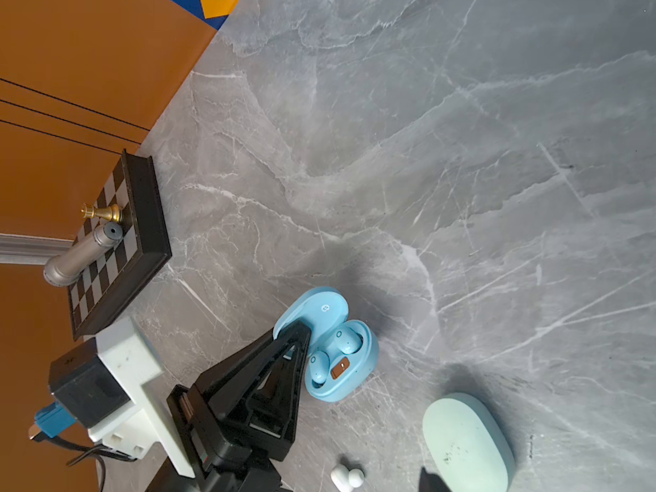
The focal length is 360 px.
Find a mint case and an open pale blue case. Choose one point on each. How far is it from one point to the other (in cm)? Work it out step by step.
Mint case: at (467, 448), depth ≈ 20.7 cm
Open pale blue case: at (328, 391), depth ≈ 23.7 cm
Gap in the image plane ≈ 8.3 cm
Depth gap = 23.7 - 20.7 = 3.0 cm
Total distance = sqrt(gap in the image plane^2 + depth gap^2) = sqrt(8.3^2 + 3.0^2) = 8.8 cm
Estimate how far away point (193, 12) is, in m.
0.43
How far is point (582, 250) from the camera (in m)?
0.20
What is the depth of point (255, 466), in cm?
21.8
